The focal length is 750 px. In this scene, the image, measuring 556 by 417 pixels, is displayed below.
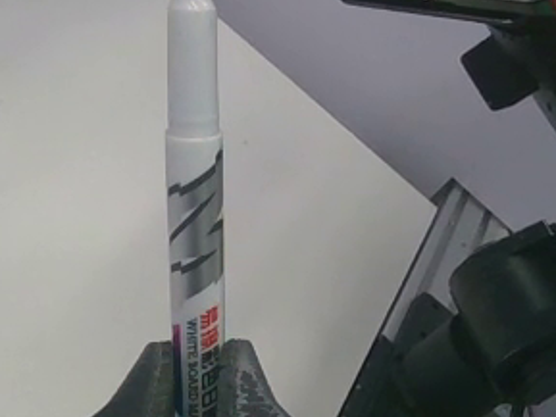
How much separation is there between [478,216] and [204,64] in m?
0.670

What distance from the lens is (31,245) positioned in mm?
426

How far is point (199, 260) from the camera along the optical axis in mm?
131

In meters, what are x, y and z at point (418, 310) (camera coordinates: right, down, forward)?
(0.109, 0.080, 0.590)

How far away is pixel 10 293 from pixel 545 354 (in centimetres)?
29.8

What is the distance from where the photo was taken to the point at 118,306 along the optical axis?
0.433 meters

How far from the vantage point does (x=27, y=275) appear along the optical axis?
16.14 inches

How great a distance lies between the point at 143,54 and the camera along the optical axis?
2.025 ft

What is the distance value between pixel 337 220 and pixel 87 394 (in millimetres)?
295

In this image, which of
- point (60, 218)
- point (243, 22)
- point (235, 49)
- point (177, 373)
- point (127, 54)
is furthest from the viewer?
point (243, 22)

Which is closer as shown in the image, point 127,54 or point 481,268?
point 481,268

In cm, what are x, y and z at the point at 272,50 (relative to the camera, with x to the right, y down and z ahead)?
(-0.7, -16.0, 76.8)

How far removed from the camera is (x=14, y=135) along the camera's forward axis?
1.551 feet

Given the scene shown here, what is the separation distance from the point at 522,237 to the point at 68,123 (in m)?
0.303

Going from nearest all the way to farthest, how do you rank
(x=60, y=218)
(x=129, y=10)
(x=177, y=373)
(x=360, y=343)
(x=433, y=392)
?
(x=177, y=373) → (x=60, y=218) → (x=433, y=392) → (x=360, y=343) → (x=129, y=10)

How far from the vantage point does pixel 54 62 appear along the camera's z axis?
0.544 metres

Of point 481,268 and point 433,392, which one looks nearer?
point 481,268

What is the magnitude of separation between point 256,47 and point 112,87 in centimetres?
24.3

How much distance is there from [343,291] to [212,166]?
446mm

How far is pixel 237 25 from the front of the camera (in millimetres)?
769

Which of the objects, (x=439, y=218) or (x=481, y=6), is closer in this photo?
(x=481, y=6)

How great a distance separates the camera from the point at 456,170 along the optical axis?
0.758 m

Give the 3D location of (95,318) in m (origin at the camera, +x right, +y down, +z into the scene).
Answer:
(-0.104, 0.062, 0.418)
